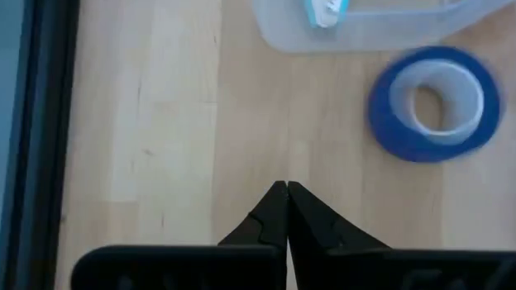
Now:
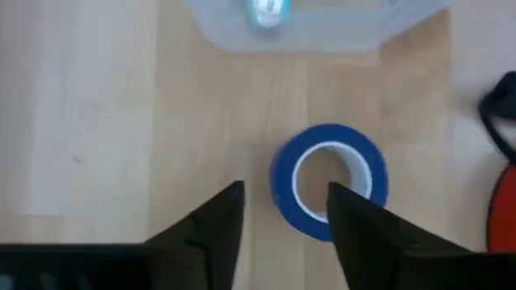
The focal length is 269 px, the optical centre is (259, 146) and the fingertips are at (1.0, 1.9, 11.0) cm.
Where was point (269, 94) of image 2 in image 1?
[326, 92]
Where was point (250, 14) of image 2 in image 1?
[308, 14]
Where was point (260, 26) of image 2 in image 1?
[317, 26]
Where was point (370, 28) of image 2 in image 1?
[431, 23]
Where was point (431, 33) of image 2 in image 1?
[497, 28]
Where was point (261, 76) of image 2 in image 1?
[318, 75]
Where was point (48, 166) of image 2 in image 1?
[124, 158]
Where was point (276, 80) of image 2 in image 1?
[333, 78]
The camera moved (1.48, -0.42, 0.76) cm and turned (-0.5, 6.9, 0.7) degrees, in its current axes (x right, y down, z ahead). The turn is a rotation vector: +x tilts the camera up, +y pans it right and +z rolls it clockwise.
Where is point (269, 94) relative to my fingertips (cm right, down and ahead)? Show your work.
Match in image 1: (326, 92)
Lens distortion: small
Corrected for the turn = (326, 92) rotated by (0.5, -6.9, -0.7) degrees = (292, 90)
Disparity in x = 292 - 269 = 23 px
Pixels from centre = 292 - 259 = 33 px
Depth = (focal length * move right - pixels from centre * move ahead) / disparity = (269 * 1.48 - 33 * 0.76) / 23 = (398.12 - 25.08) / 23 = 373.04 / 23 = 16.2 cm
Right of the camera = (x - centre x) * depth / focal length = (269 - 259) * 16.2 / 269 = 0.6 cm
Down from the camera = (y - centre y) * depth / focal length = (94 - 146) * 16.2 / 269 = -3.1 cm
From the fingertips = (right, down, depth) - fingertips = (0.6, -3.1, 16.2) - (1.0, 1.9, 11.0) = (-0.4, -5.0, 5.2) cm
Between the fingers? no
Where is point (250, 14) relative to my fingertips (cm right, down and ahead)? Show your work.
Match in image 1: (308, 14)
Lens distortion: small
Corrected for the turn = (308, 14) rotated by (0.5, -6.9, -0.7) degrees = (274, 13)
Disparity in x = 274 - 250 = 24 px
Pixels from centre = 274 - 259 = 15 px
Depth = (focal length * move right - pixels from centre * move ahead) / disparity = (269 * 1.48 - 15 * 0.76) / 24 = (398.12 - 11.4) / 24 = 386.72 / 24 = 16.1 cm
Right of the camera = (x - centre x) * depth / focal length = (250 - 259) * 16.1 / 269 = -0.5 cm
Down from the camera = (y - centre y) * depth / focal length = (14 - 146) * 16.1 / 269 = -7.9 cm
From the fingertips = (right, down, depth) - fingertips = (-0.5, -7.9, 16.1) - (1.0, 1.9, 11.0) = (-1.5, -9.8, 5.1) cm
Between the fingers? no
